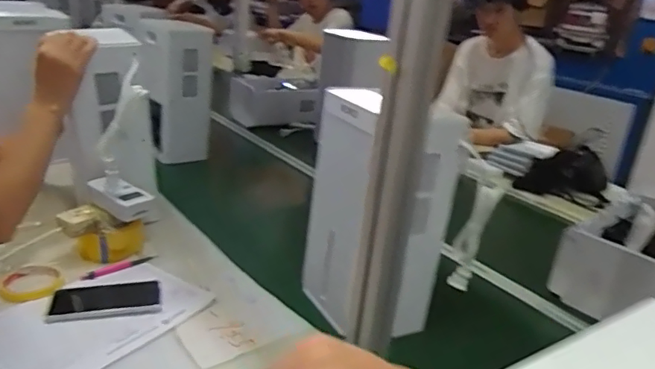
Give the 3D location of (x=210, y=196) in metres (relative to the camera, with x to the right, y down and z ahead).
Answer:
(-0.335, 0.034, 1.542)

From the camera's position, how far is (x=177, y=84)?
1478mm

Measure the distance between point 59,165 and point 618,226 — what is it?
1.33 metres

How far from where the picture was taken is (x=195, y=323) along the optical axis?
2.630ft

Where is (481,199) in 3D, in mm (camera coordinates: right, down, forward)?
(210, 20, 743)

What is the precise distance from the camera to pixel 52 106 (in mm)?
903

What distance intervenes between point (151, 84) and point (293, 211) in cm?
52.7

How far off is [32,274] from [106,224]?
0.456 feet

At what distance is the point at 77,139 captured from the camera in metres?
1.40

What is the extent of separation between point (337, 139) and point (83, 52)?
1.597ft

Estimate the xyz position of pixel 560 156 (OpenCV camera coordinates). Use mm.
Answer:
(670, -79, 1560)

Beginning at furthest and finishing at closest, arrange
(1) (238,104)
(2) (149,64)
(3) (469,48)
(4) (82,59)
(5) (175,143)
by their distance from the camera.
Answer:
(3) (469,48)
(1) (238,104)
(5) (175,143)
(2) (149,64)
(4) (82,59)

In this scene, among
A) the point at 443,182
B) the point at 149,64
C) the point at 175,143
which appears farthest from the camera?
the point at 175,143

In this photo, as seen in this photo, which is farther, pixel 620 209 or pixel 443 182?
pixel 620 209

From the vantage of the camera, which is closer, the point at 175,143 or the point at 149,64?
the point at 149,64

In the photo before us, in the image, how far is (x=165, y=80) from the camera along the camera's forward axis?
1.48 m

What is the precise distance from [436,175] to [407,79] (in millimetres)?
248

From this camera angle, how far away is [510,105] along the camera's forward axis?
1.99 m

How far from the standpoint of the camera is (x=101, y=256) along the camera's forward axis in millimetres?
957

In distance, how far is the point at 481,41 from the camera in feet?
6.90

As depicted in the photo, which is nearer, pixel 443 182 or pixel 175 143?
pixel 443 182

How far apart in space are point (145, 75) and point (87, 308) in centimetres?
83.0

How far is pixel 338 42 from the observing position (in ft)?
5.41
